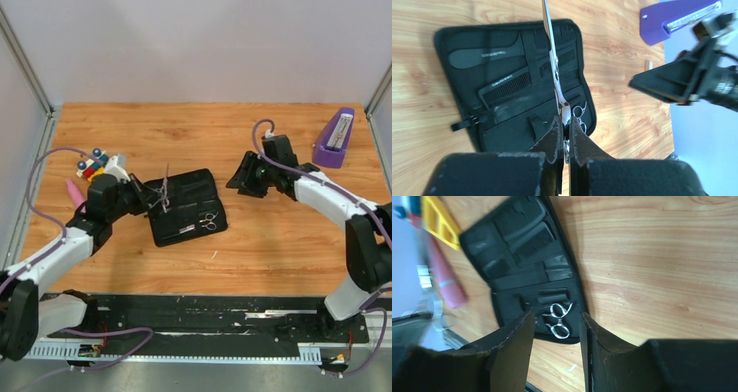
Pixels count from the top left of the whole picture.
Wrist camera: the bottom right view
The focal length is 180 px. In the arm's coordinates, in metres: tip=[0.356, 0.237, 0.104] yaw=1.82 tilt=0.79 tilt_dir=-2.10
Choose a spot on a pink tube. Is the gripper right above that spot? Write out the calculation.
Pink tube: at (447, 286)
Where the gripper would land: (600, 287)
Gap right in the image ≈ -0.396 m
Gap up in the image ≈ -0.063 m
Image right, in the arm's axes = (cos(yaw), sin(yaw)) = (cos(1.82), sin(1.82)) = (-0.247, 0.969)
Image up, in the arm's axes = (-sin(yaw), cos(yaw)) = (-0.969, -0.247)
Move = gap right × image right + gap up × image up = -0.396 × (-0.247, 0.969) + (-0.063) × (-0.969, -0.247) = (0.159, -0.368) m
Target = tip + move = (0.356, 0.237) + (0.159, -0.368) = (0.515, -0.131) m
Length of the move = √(0.159² + (-0.368)²) = 0.401 m
Lined up (within 0.02 m)? 0.401 ≥ 0.02, so no
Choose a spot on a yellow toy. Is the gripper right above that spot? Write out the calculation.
Yellow toy: at (437, 220)
Where the gripper would land: (600, 287)
Gap right in the image ≈ -0.380 m
Gap up in the image ≈ 0.088 m
Image right, in the arm's axes = (cos(yaw), sin(yaw)) = (cos(1.82), sin(1.82)) = (-0.247, 0.969)
Image up, in the arm's axes = (-sin(yaw), cos(yaw)) = (-0.969, -0.247)
Move = gap right × image right + gap up × image up = -0.380 × (-0.247, 0.969) + 0.088 × (-0.969, -0.247) = (0.009, -0.390) m
Target = tip + move = (0.356, 0.237) + (0.009, -0.390) = (0.365, -0.153) m
Length of the move = √(0.009² + (-0.390)²) = 0.390 m
Lined up (within 0.02 m)? 0.390 ≥ 0.02, so no
